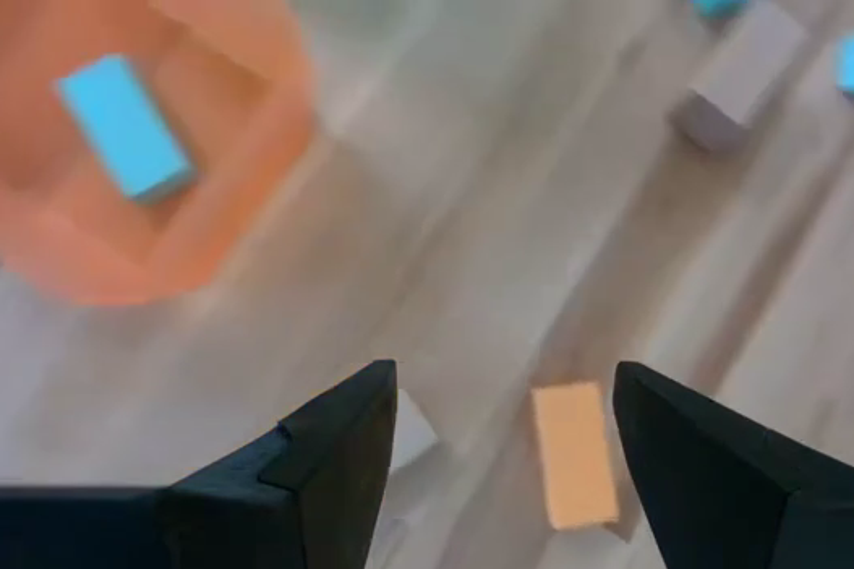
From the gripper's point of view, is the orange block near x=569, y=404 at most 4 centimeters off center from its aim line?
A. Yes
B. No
B

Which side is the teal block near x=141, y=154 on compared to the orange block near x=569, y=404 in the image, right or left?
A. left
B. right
A

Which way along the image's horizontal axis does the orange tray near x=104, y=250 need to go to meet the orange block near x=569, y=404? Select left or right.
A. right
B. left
A

